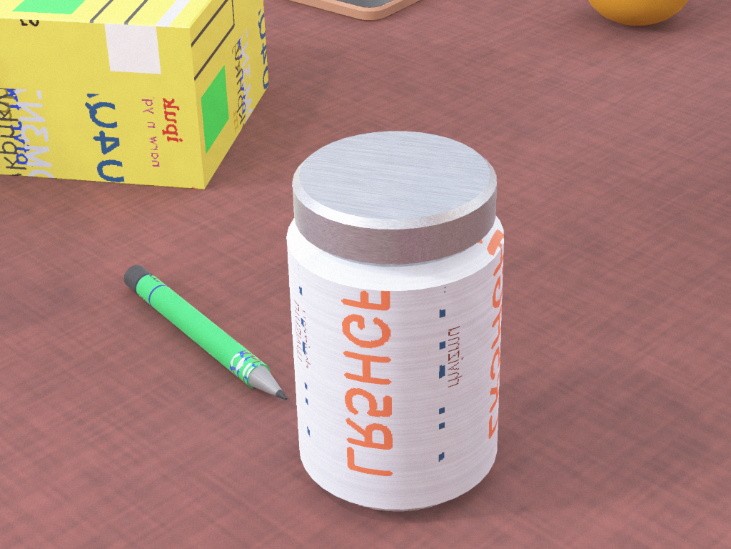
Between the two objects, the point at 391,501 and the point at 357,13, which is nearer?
the point at 391,501

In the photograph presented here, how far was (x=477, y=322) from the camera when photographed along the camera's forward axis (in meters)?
0.404

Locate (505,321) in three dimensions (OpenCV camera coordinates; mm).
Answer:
(52, 17, 526)

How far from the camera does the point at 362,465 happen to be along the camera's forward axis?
1.383 feet

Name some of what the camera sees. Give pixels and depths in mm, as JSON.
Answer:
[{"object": "pen", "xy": [203, 331], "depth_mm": 509}]

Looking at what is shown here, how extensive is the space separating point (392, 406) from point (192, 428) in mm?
95

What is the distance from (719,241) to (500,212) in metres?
0.091

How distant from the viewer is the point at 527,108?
685mm

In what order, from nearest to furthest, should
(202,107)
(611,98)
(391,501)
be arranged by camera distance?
(391,501) < (202,107) < (611,98)

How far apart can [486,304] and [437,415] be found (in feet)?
0.118

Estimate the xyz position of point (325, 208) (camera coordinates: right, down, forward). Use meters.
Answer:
(-0.011, -0.018, 0.387)

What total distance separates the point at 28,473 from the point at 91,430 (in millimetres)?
28

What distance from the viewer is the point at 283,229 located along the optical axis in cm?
58.9

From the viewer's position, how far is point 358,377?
40.5 centimetres

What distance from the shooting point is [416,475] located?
421 millimetres

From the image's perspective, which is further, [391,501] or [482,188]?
[391,501]

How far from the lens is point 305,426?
0.434 m

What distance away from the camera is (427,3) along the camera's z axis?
0.809 metres
